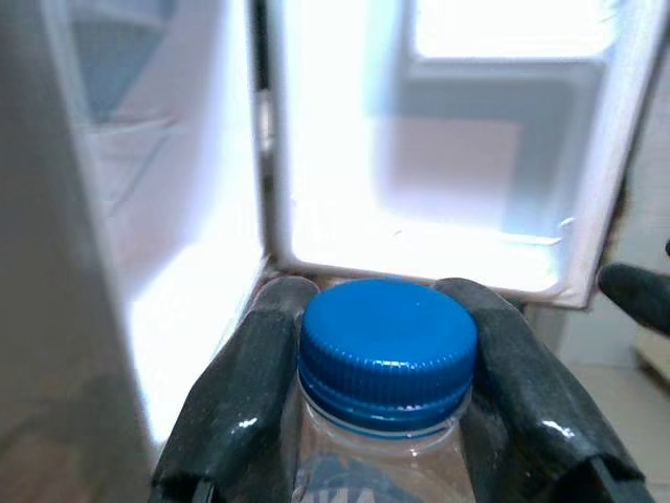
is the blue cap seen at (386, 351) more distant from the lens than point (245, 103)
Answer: No
